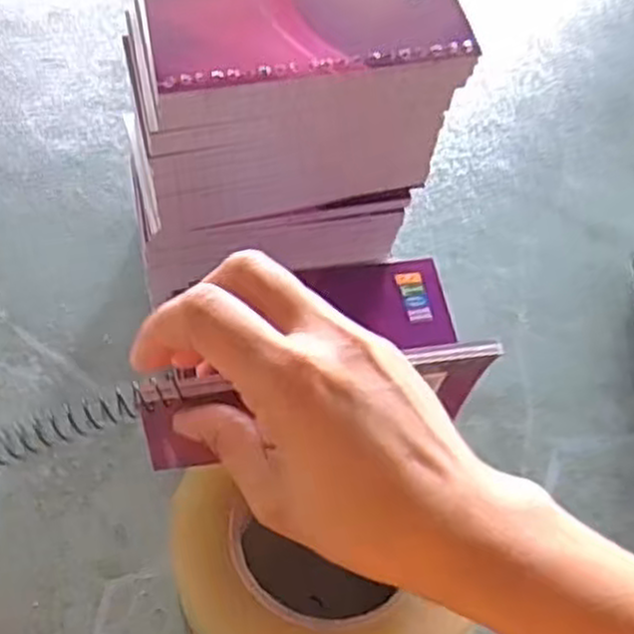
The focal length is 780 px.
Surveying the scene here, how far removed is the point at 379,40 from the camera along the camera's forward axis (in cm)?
33.9

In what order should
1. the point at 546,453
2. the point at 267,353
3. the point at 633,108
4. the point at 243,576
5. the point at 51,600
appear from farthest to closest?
the point at 633,108 > the point at 546,453 > the point at 51,600 > the point at 243,576 > the point at 267,353

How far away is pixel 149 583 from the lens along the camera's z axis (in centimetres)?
35.4

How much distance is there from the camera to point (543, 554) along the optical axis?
228 mm

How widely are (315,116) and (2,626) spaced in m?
0.268

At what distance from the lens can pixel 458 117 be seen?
1.809 feet

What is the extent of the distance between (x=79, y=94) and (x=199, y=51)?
235 millimetres

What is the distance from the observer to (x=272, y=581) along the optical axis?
315 millimetres

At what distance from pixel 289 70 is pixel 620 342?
0.241 meters

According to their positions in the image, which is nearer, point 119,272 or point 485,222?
point 119,272

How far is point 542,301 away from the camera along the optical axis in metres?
0.467

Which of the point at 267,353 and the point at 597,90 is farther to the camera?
the point at 597,90

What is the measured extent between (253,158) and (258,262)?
0.393 feet

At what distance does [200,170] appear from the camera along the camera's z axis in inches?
13.92

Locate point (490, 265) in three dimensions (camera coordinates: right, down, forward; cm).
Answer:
(9.7, -2.8, 48.0)

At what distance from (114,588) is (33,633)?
0.042 meters

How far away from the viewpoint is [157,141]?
335 millimetres

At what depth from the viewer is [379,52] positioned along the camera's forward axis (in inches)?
13.11

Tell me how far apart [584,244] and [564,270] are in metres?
0.024

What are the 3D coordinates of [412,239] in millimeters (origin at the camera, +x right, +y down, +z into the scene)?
(54, -45, 489)

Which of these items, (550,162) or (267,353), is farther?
(550,162)

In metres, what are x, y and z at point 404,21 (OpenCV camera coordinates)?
(0.033, -0.120, 0.347)

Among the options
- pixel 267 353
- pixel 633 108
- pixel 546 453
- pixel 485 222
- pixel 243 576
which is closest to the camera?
pixel 267 353
